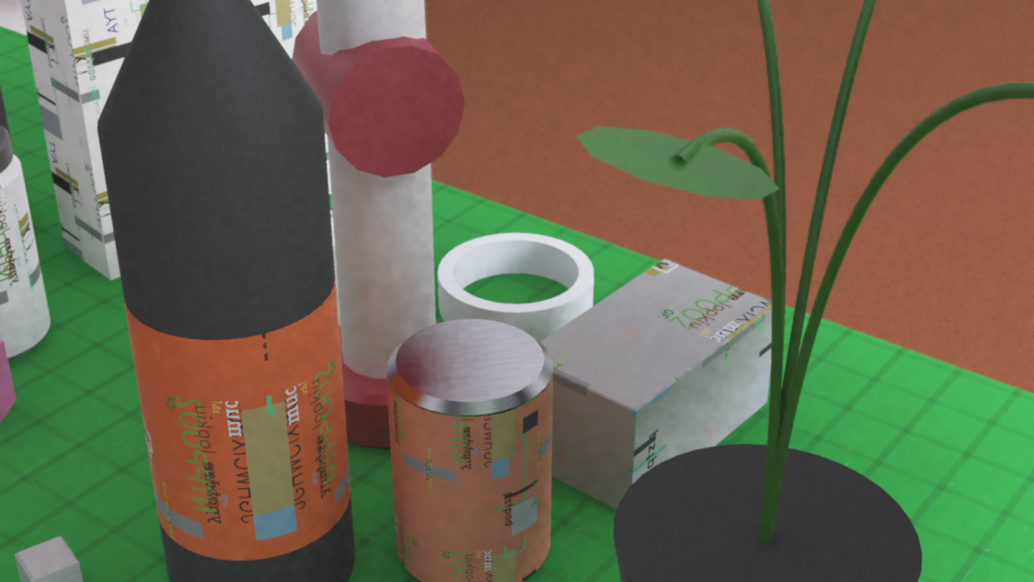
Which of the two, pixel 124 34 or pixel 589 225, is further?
pixel 589 225

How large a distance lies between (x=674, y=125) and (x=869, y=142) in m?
0.340

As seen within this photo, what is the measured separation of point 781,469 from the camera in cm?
54.7

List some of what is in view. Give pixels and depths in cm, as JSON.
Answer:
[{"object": "can", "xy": [471, 452], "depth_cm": 64.6}]

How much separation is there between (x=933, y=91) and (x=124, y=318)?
2.183 meters

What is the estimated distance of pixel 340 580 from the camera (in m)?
0.695

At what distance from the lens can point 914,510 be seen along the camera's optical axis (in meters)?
0.747

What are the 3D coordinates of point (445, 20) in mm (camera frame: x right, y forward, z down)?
(-147, 3099, -560)

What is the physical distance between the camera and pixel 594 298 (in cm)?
91.9

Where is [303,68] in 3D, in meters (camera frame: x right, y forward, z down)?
(-0.103, 0.721, -0.107)

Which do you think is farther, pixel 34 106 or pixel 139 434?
pixel 34 106

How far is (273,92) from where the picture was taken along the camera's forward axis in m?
0.567

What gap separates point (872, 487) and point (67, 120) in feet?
1.769

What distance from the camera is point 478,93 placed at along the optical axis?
2.781 metres

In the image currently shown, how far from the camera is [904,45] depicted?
9.793 ft

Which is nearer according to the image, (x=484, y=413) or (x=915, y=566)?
(x=915, y=566)

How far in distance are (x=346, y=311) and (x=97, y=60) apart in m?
0.232

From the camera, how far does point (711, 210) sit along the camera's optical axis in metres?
2.391
